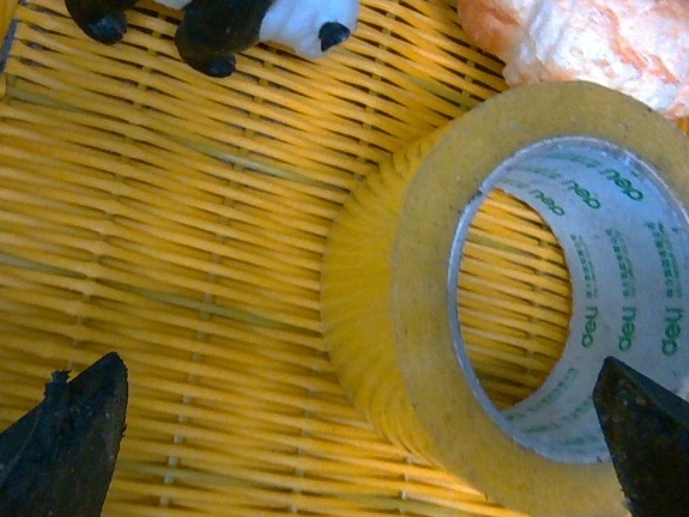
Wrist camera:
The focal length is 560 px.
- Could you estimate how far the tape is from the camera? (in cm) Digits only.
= 15.6
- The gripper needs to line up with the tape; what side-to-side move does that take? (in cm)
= 8.0 right
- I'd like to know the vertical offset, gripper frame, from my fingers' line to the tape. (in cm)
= 0.8 up
